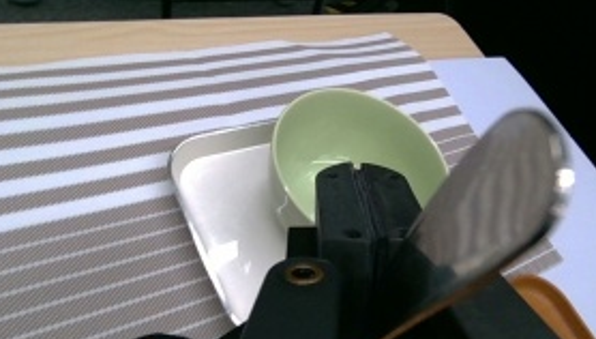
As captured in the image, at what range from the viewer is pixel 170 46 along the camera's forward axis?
1.357 feet

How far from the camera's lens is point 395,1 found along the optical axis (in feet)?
4.85

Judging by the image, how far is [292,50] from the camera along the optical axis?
44.1 centimetres

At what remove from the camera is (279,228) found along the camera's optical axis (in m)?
0.32

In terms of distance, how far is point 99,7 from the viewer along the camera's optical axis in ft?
4.23

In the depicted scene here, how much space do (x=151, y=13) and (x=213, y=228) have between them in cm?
117.6

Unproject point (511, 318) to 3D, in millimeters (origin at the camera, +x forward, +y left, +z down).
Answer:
(63, -30, 21)

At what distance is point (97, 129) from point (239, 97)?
0.352 feet

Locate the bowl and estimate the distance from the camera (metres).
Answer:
[344,140], 0.340 metres

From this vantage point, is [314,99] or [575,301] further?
[575,301]

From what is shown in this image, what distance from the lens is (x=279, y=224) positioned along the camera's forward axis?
0.32 m

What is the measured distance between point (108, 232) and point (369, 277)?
0.24 m

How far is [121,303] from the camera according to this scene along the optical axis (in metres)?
0.26

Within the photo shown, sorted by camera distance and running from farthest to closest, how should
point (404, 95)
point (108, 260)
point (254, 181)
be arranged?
1. point (404, 95)
2. point (254, 181)
3. point (108, 260)

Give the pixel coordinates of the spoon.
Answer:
(498,204)

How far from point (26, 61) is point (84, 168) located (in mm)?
113

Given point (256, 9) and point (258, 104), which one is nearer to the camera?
point (258, 104)

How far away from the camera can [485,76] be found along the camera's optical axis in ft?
1.66

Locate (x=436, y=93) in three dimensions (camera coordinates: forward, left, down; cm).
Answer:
(45.2, -13.5, -7.4)
